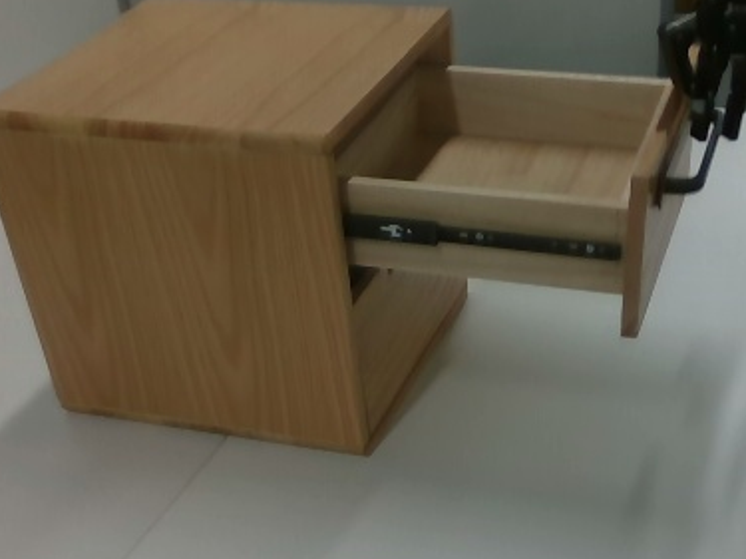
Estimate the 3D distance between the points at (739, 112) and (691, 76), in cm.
6.2
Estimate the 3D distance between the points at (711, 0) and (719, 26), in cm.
2.3
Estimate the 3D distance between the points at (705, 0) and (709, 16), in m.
0.013
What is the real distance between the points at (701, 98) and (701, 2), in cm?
8.0
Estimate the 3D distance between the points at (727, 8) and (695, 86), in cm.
6.7
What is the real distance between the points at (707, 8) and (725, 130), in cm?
12.0
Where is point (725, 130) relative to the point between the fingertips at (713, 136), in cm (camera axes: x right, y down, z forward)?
1.1, -0.6, 0.3
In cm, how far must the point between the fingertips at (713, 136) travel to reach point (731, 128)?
1.7
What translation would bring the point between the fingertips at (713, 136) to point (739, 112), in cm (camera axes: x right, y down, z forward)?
1.8, -1.6, -1.9
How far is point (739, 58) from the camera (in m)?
1.042
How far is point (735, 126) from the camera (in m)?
1.075
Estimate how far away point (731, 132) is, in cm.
108.1
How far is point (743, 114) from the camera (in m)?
1.075
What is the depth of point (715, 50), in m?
1.032
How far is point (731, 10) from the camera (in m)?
1.015
